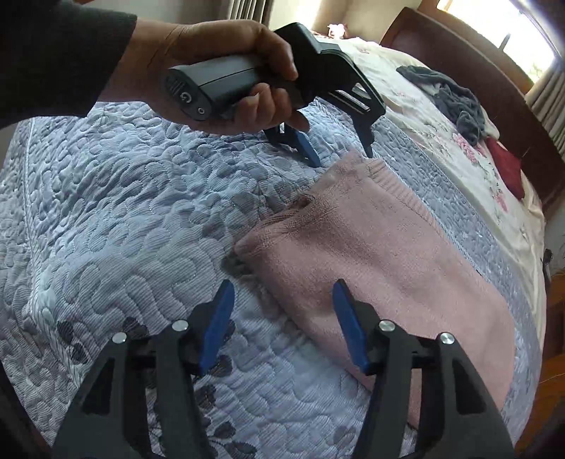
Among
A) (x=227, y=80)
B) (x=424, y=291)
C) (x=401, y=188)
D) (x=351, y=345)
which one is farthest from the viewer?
(x=401, y=188)

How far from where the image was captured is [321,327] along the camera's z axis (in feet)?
0.505

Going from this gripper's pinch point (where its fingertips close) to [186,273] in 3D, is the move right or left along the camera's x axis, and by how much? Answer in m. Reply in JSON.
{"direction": "left", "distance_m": 0.069}

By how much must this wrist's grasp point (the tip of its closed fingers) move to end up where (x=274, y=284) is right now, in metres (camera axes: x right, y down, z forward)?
(-0.008, 0.003, 0.031)

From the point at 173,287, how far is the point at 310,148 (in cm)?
22.3

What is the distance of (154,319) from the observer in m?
0.118

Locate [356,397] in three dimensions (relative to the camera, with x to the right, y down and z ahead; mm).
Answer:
(60, 136, 131)

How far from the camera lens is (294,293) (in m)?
0.160

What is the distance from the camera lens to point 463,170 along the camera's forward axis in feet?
1.507

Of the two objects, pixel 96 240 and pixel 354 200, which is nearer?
pixel 96 240

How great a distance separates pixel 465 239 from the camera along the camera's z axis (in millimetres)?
307

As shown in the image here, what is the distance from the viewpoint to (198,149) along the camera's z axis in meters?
0.215

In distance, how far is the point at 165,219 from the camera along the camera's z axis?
0.532ft

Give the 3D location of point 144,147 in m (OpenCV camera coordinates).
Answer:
(-0.155, -0.094, 0.193)

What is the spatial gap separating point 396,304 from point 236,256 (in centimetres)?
14.7

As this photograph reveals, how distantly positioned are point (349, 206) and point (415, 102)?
0.691 meters

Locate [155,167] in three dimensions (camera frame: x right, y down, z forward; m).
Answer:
(-0.129, -0.065, 0.185)

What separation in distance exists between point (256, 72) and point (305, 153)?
148mm

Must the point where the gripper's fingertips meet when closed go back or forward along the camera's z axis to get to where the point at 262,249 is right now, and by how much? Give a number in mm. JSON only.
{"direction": "forward", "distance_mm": 36}

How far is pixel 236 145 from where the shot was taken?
0.233 metres

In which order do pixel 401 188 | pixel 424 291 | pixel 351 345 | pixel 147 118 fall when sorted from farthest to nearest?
1. pixel 401 188
2. pixel 147 118
3. pixel 424 291
4. pixel 351 345

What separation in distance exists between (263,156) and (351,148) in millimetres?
159

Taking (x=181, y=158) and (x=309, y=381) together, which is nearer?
(x=309, y=381)

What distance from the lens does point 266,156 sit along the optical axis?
24.0 cm

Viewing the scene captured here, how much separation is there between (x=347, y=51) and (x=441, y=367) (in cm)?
103.0

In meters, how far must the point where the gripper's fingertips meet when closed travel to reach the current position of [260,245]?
0.049
